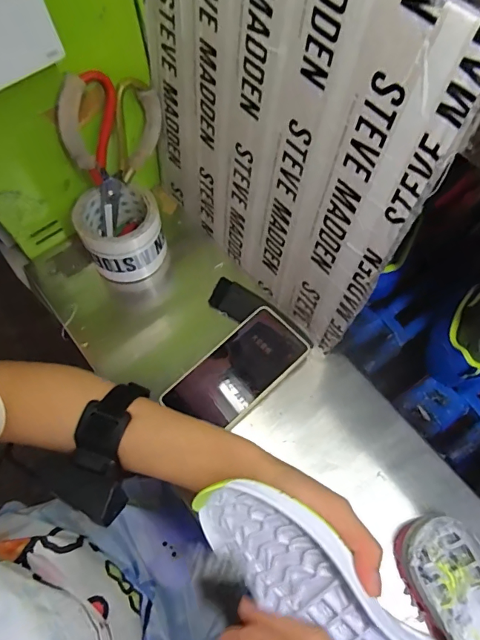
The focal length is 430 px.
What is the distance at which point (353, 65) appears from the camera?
0.303m

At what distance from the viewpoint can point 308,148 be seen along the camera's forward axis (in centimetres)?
37.0

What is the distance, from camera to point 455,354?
48.1cm

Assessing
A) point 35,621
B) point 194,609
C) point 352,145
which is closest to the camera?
point 35,621

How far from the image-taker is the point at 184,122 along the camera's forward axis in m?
0.508

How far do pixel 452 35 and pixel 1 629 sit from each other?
1.311ft

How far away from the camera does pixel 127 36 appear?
46.7 cm

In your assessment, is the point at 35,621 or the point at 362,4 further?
the point at 362,4

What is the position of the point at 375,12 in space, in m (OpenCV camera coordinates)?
(0.078, -0.175, 0.276)

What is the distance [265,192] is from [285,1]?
151 millimetres

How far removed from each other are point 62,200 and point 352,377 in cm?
41.1

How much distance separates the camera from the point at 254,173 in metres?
0.445

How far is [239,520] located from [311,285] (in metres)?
0.254

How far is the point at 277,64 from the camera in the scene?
14.15 inches

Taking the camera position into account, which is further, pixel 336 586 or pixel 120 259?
pixel 120 259

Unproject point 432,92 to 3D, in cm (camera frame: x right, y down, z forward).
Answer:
(11.1, -12.8, 26.8)

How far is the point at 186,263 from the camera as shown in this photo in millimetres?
717

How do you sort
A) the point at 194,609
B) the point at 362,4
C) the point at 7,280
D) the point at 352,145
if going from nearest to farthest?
the point at 362,4 → the point at 352,145 → the point at 194,609 → the point at 7,280

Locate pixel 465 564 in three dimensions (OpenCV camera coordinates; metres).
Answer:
(0.213, 0.232, 0.385)

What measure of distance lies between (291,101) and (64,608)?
0.414 m

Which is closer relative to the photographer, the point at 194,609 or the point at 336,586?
the point at 336,586

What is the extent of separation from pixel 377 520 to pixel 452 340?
215mm

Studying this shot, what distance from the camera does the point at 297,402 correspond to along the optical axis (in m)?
0.474
